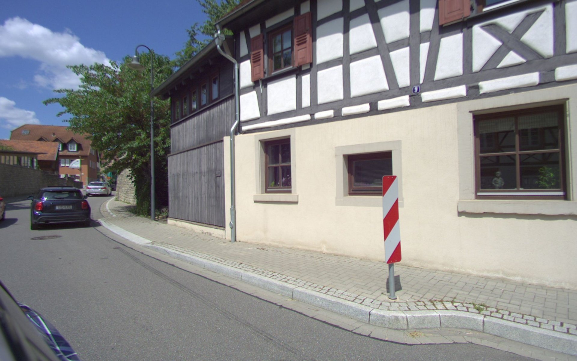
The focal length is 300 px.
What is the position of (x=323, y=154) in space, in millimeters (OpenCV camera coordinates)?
(756, -457, 5693)

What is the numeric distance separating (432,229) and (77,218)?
35.1ft

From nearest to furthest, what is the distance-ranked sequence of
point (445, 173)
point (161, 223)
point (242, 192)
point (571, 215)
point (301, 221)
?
point (571, 215), point (445, 173), point (301, 221), point (242, 192), point (161, 223)

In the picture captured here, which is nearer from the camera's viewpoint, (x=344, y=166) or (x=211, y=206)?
(x=344, y=166)

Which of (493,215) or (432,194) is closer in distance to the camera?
(493,215)

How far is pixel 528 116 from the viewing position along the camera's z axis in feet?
13.4

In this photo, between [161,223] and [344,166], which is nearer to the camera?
[344,166]

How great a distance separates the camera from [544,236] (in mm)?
3686

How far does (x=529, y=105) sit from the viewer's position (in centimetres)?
385

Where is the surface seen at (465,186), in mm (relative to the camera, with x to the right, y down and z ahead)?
(2544, 97, 4214)

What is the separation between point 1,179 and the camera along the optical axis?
23.9 metres

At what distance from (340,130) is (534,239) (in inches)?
124

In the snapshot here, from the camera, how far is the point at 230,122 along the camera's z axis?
25.2 feet

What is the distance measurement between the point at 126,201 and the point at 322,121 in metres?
19.5

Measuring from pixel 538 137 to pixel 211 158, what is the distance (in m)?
8.11

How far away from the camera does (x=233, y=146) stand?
7309 millimetres

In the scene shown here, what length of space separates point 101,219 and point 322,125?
1294 cm

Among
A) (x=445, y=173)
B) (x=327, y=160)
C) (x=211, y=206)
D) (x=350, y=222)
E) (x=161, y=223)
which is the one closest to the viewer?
(x=445, y=173)

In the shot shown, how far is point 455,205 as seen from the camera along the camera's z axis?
169 inches

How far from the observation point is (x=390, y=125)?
4.86 meters

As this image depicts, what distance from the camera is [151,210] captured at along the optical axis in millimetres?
13608

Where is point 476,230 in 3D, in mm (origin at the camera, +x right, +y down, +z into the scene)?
(2636, 679, 4114)

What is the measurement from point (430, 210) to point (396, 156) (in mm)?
944
